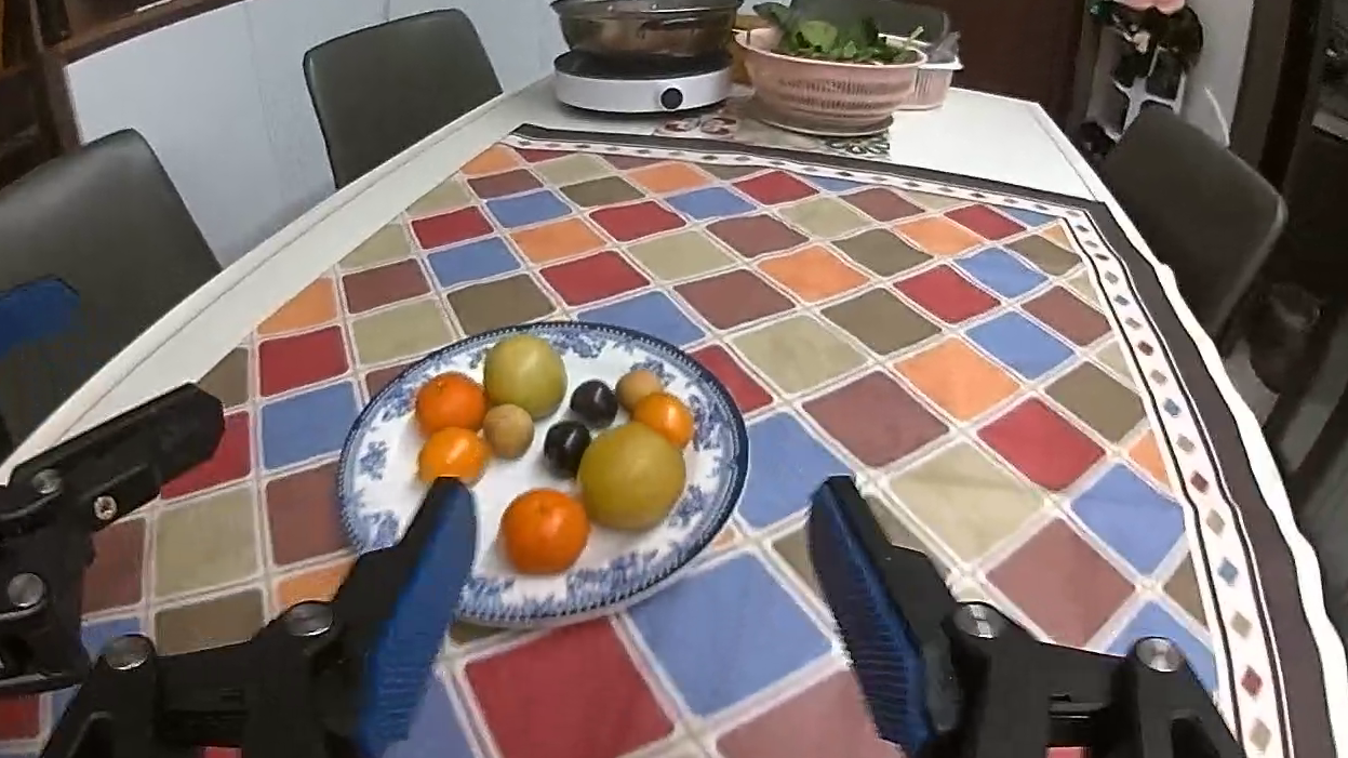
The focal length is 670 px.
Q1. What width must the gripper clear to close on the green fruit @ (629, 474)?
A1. around 4.6 cm

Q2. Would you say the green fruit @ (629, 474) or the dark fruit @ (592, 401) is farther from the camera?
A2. the dark fruit

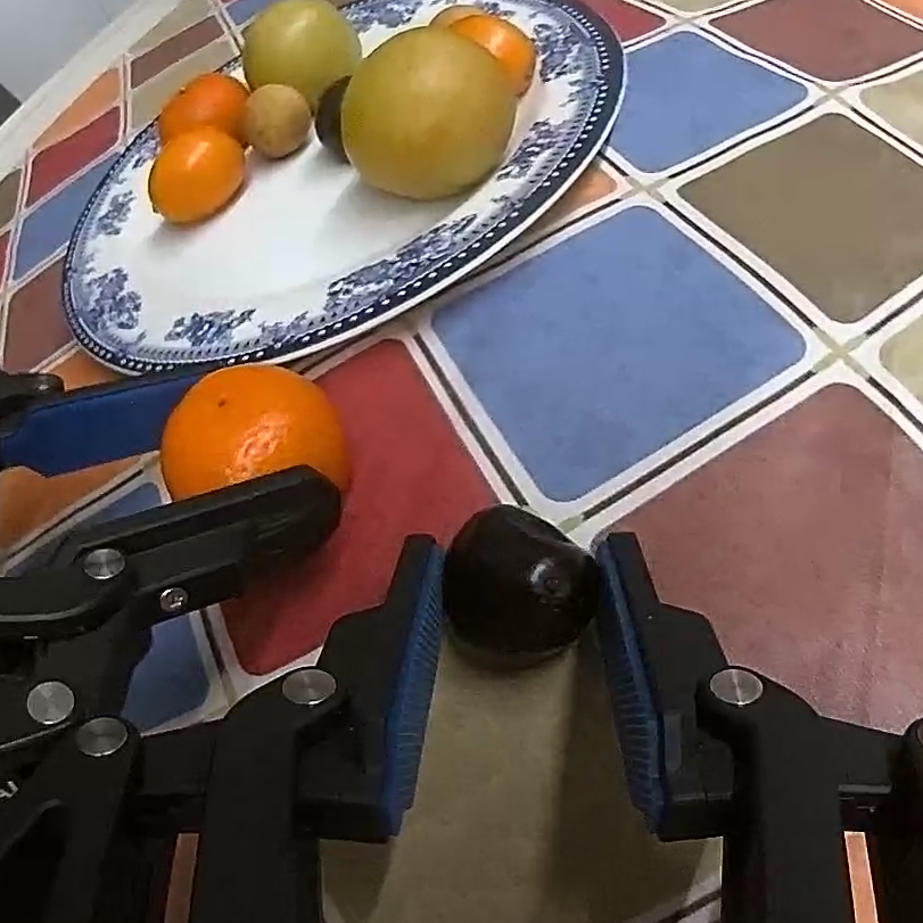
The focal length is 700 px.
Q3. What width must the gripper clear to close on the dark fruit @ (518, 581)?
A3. around 2.7 cm

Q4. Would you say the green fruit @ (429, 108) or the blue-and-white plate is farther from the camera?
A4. the blue-and-white plate

